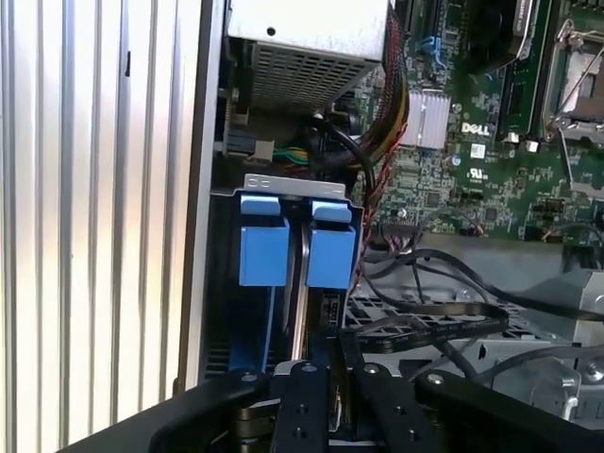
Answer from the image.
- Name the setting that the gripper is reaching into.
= The inside of an open computer case
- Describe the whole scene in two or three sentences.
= An opened computer case shows a green circuit board, bundles of cables and a metal box with a perforated side. Two bright blue plastic pieces sit near the middle, with a black gripper reaching in from the bottom edge. A ridged, pale metallic surface fills the left side.
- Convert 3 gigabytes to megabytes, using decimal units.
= 3,000 megabytes
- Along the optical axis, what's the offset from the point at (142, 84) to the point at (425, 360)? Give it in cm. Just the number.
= -4.1
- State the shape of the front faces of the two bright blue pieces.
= Roughly rectangular
